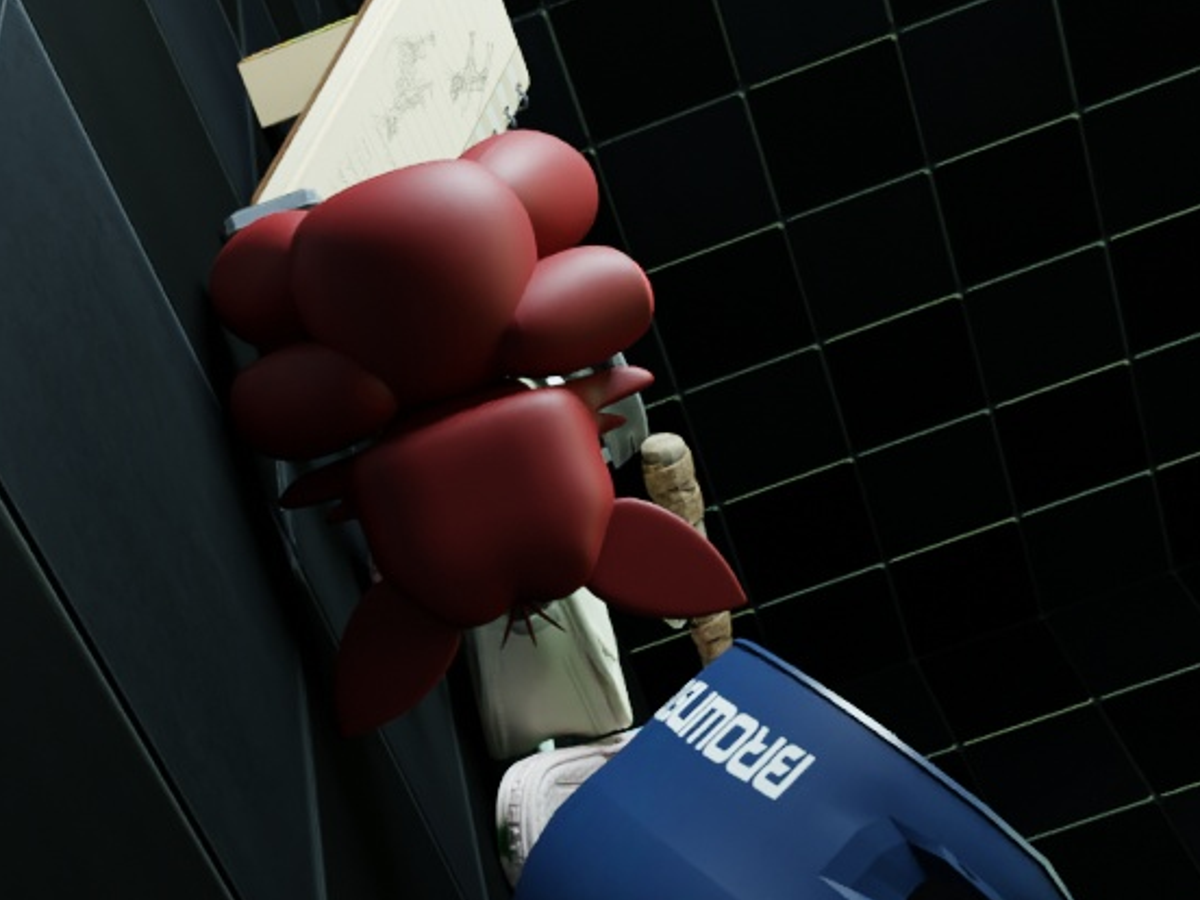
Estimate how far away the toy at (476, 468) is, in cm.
73.6
